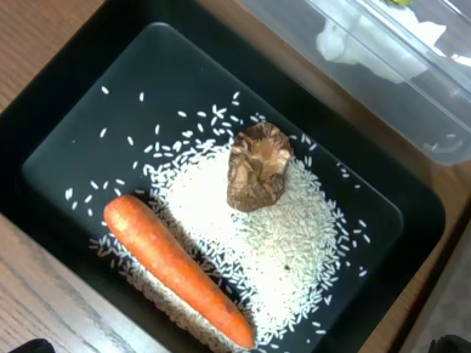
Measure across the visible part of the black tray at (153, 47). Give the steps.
Physical size ≈ 27.2 cm
Edges: (46, 67), (373, 328)
Size in pixels = √((373 − 46)² + (328 − 67)²) = 418 px
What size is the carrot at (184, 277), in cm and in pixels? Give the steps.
Physical size ≈ 13.5 cm
Edges: (111, 201), (251, 347)
Size in pixels = √((251 − 111)² + (347 − 201)²) = 202 px
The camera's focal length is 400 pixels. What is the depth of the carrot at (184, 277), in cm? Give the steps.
Depth = focal length × physical size ÷ size in pixels = 400 × 13.5 ÷ 202 = 26.7 cm
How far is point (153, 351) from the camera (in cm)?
27.9
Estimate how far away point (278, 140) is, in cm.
27.4
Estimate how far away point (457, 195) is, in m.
0.301
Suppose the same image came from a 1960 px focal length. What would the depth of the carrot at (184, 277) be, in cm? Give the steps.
Depth = focal length × physical size ÷ size in pixels = 1960 × 13.5 ÷ 202 = 131.0 cm
